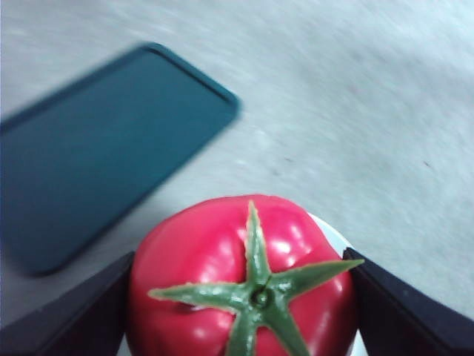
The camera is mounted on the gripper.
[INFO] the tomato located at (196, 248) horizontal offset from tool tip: Left 16 millimetres
